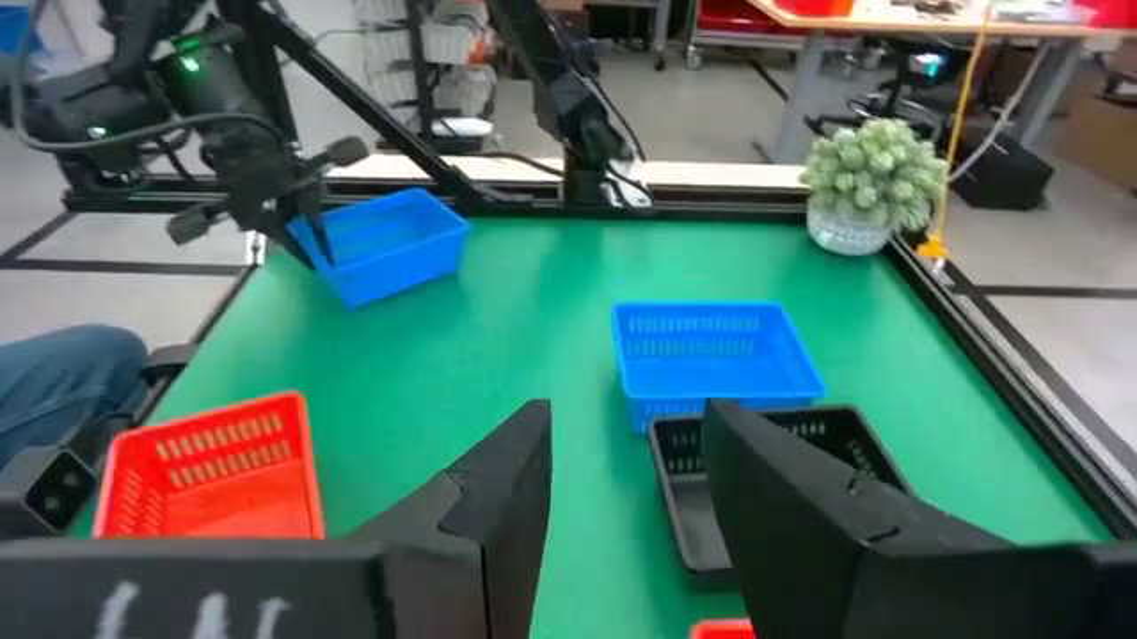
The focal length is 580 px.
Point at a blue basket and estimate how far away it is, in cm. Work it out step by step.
Position in the image: (700, 352)
Edges: (621, 370), (798, 340)
Size in the image = sqrt((798 - 621)^2 + (370 - 340)^2) = 180 px
Physical size ≈ 14.7 cm
Distance from the camera = focal length * physical size / size in the image = 580 * 14.7 / 180 = 47.4 cm
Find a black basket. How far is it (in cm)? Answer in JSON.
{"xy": [830, 426], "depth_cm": 40.0}
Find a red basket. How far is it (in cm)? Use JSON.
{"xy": [210, 473], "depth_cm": 39.4}
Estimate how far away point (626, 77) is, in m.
3.91
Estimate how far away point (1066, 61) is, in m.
2.49
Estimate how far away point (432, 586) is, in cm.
4.2
